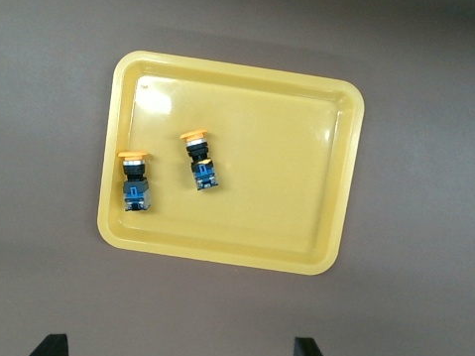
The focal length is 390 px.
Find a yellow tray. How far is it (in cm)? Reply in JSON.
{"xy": [287, 165], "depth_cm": 54.2}
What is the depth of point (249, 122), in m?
0.536
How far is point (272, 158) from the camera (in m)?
0.541
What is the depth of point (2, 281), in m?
0.565
